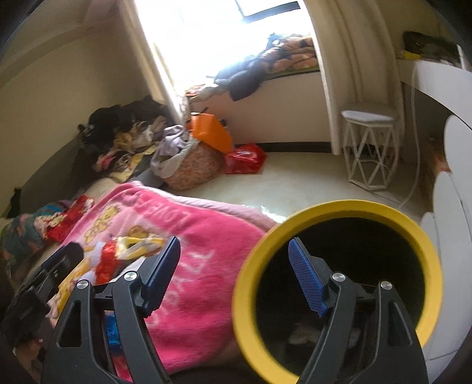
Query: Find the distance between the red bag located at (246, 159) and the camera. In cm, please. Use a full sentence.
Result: The red bag located at (246, 159) appears at a camera distance of 143.5 centimeters.
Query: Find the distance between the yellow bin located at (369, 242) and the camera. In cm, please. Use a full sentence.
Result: The yellow bin located at (369, 242) appears at a camera distance of 22.3 centimeters.
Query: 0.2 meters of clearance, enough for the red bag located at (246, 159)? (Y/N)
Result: N
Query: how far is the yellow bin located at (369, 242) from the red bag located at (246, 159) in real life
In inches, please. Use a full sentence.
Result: The distance of the red bag located at (246, 159) from the yellow bin located at (369, 242) is about 50.0 inches.
